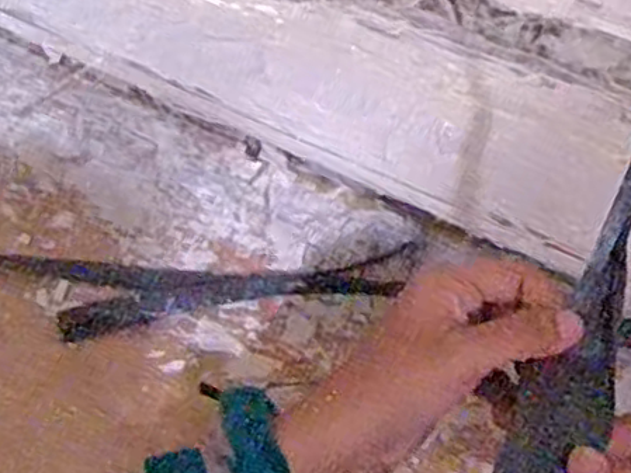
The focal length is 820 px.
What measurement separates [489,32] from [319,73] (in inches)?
5.97

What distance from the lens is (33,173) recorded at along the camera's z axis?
56.0 cm

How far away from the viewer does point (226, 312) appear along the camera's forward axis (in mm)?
500

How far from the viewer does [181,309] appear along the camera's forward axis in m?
0.50

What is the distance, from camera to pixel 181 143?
57.1 centimetres

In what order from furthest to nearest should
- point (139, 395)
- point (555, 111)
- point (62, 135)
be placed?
point (62, 135) → point (555, 111) → point (139, 395)

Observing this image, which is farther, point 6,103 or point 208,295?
point 6,103

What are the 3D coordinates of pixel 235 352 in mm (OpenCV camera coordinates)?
(-48, 70, 486)

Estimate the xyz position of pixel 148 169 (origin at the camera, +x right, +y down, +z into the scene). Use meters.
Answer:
(-0.117, -0.047, 0.564)

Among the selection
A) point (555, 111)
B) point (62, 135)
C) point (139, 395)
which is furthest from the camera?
point (62, 135)

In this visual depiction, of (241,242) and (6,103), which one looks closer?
(241,242)

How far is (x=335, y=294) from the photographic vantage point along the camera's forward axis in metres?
0.51

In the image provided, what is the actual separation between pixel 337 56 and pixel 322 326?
180 millimetres

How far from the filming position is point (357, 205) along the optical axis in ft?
1.81

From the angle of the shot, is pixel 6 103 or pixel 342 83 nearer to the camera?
pixel 342 83

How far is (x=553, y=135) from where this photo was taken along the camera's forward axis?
20.03 inches

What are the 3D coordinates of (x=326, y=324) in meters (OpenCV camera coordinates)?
(0.006, 0.053, 0.496)

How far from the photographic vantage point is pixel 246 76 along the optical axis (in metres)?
0.55

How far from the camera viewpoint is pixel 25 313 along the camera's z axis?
496 mm

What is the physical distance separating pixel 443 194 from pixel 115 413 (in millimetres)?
231

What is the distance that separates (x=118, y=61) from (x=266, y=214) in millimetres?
149

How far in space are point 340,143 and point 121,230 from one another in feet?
0.51

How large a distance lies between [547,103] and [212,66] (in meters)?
0.22
